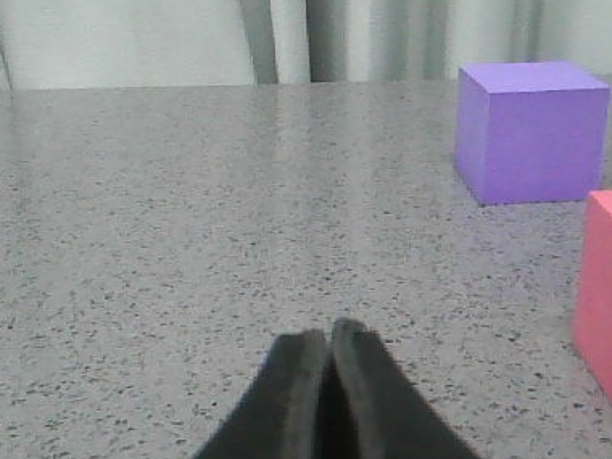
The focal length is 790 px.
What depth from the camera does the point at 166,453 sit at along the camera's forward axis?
0.237 m

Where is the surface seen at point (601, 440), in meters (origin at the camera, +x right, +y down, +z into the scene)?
(0.088, 0.062, 0.236)

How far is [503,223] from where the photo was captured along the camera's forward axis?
1.243 feet

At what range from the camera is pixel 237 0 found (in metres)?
0.620

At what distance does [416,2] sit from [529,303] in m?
0.397

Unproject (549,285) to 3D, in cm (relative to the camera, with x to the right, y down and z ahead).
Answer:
(10.0, 2.3, 32.2)

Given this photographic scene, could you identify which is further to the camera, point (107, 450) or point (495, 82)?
point (495, 82)

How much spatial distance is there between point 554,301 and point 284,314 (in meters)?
0.106

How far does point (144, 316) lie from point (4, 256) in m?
0.092

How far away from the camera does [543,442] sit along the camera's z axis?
23.6cm

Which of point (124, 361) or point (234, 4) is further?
point (234, 4)

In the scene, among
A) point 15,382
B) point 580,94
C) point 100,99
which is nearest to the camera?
point 15,382

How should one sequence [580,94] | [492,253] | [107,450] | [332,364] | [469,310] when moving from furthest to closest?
[580,94] → [492,253] → [469,310] → [107,450] → [332,364]

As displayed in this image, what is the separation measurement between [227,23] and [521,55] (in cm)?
24.7

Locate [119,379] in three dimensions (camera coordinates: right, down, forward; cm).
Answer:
(-6.3, 5.0, 27.1)

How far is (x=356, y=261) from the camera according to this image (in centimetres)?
34.6

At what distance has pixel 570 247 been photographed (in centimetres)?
35.3

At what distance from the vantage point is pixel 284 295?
0.321 m

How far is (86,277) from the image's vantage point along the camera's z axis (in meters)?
0.341

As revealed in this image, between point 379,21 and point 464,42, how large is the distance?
73mm

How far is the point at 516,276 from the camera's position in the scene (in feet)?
1.083

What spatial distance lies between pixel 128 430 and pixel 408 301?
0.396ft

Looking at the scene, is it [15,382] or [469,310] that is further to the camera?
[469,310]
